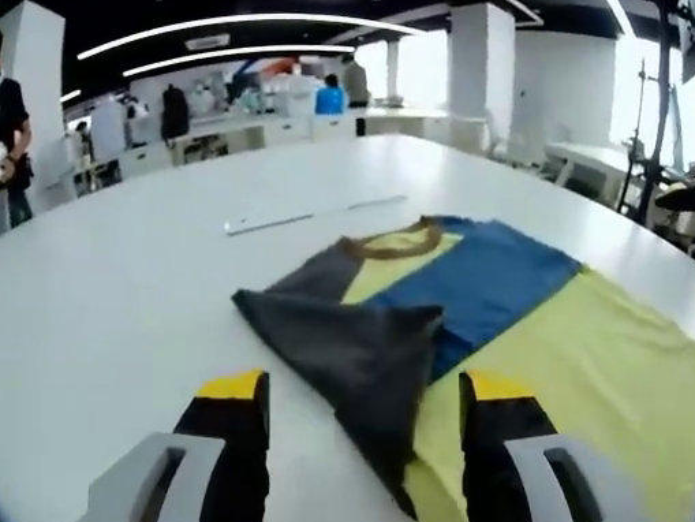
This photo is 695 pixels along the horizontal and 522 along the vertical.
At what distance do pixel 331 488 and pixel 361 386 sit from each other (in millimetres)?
66

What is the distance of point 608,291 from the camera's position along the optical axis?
0.225m

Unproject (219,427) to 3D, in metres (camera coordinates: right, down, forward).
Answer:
(-0.039, 0.050, 0.071)

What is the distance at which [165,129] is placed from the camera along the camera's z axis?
1646mm

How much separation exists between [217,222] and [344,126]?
2189 millimetres

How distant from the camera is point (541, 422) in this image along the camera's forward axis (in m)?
0.063

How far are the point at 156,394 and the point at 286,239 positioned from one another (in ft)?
0.758

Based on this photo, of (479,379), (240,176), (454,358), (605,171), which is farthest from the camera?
(605,171)

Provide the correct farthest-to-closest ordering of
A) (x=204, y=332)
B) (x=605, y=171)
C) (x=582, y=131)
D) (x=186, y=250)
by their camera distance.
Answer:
(x=582, y=131) > (x=605, y=171) > (x=186, y=250) > (x=204, y=332)

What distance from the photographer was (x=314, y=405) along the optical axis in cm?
16.4

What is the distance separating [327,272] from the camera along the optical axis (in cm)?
27.4

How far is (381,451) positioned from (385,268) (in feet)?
0.583

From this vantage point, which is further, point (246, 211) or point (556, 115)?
point (556, 115)

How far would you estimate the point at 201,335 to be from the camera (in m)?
0.212

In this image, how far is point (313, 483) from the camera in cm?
12.1

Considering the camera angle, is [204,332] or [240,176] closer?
[204,332]

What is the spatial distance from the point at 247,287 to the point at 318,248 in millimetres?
96

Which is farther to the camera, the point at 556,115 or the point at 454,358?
the point at 556,115

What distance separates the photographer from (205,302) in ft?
0.808

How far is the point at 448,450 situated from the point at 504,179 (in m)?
0.606

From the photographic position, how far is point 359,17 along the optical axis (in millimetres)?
4010

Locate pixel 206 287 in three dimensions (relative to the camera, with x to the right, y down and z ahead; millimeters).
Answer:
(-141, 27, 265)

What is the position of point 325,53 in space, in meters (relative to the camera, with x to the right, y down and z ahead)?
(-0.546, -4.572, 5.241)
